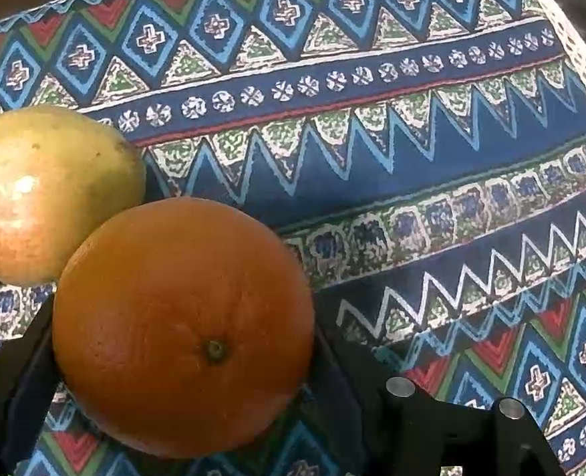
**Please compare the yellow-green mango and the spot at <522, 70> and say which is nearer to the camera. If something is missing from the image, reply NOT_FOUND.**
the yellow-green mango

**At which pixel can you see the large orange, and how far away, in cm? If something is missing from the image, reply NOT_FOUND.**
<184, 326>, 7.5 centimeters

